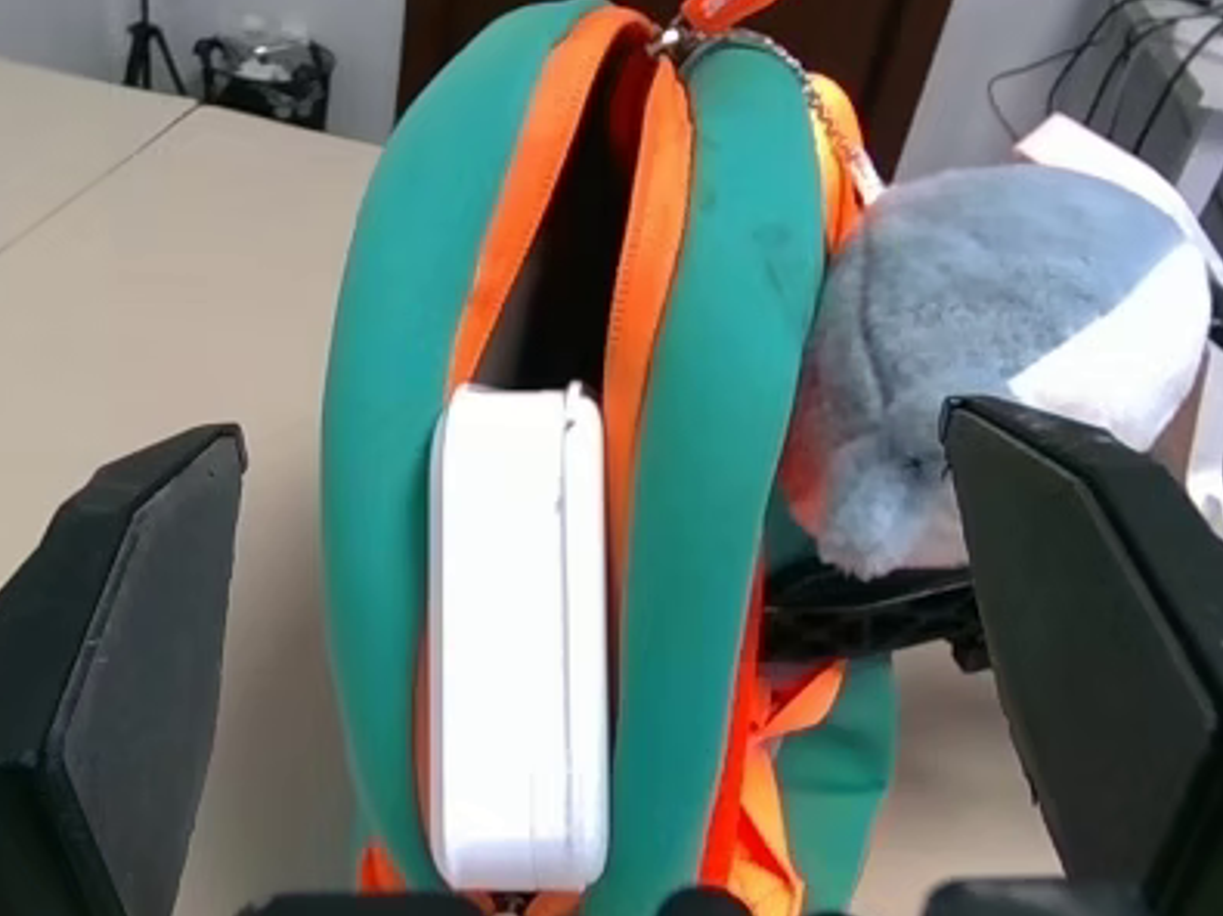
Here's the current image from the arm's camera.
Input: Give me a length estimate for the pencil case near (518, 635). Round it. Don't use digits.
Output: Eight centimetres
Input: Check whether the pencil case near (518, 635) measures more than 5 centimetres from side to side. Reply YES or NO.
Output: NO
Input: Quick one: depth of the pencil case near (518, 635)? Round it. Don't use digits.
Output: Twenty centimetres
